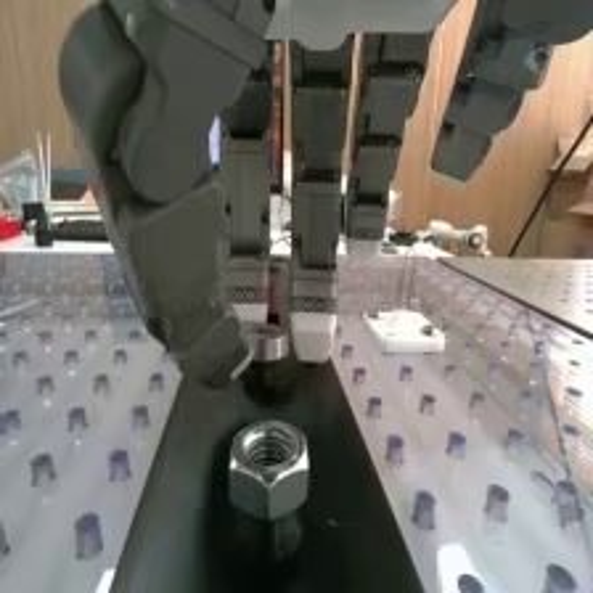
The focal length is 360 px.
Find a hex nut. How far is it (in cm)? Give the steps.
Pixel: (268, 469)
Edges: (228, 471), (308, 471)
Apparent size = 308 − 228 = 80 px
Real size ≈ 1.8 cm
Distance = focal length × real size / apparent size = 360 × 1.8 / 80 = 8.1 cm
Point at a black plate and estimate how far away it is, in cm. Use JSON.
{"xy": [348, 496], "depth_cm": 9.9}
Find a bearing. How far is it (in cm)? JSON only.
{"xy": [268, 342], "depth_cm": 14.4}
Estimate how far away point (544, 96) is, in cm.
274.2
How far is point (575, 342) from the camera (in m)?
0.22
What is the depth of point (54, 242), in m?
0.81
